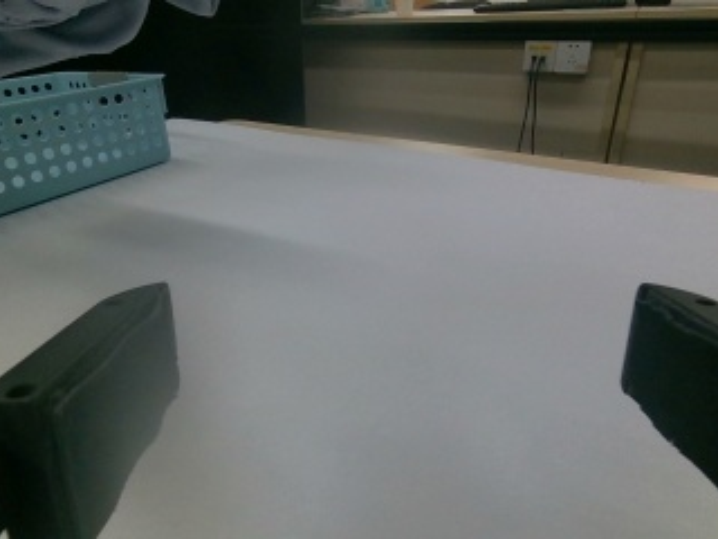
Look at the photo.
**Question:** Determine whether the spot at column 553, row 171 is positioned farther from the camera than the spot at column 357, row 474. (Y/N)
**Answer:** Y.

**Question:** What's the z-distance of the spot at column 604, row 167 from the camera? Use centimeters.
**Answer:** 48.3 centimetres.

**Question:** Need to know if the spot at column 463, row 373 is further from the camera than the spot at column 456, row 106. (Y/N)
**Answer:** N.

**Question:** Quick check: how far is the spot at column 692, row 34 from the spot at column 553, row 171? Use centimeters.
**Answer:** 78.8 centimetres.

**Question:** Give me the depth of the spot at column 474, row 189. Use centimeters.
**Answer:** 39.1 centimetres.

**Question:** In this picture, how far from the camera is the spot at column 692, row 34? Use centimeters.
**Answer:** 92.8 centimetres.

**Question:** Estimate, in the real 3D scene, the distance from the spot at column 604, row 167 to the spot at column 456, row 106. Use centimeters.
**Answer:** 112.0 centimetres.

